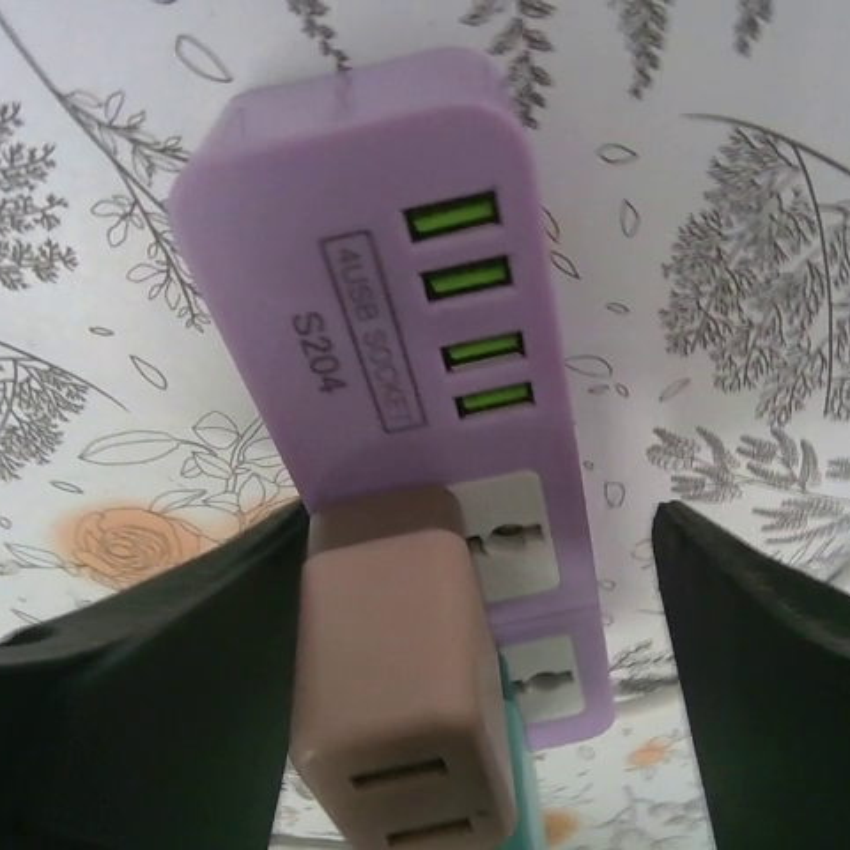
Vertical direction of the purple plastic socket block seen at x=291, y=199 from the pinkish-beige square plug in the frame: up
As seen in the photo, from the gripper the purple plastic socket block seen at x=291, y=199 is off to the left.
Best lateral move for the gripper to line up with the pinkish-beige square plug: left.
